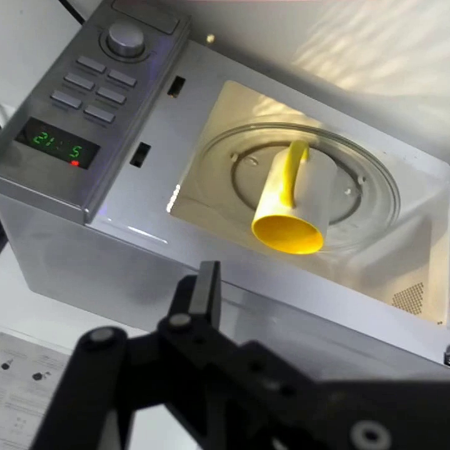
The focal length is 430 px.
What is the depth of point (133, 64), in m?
0.372
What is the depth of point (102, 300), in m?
0.480
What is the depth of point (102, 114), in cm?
34.0
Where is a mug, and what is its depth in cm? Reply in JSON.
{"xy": [291, 216], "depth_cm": 43.0}
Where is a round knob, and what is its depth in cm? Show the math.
Location: (124, 35)
Edges: (106, 39), (144, 39)
Apparent span = 144 - 106 = 38 px
True span ≈ 3.1 cm
Distance from the camera = focal length · true span / apparent span = 430 · 3.1 / 38 = 35.1 cm
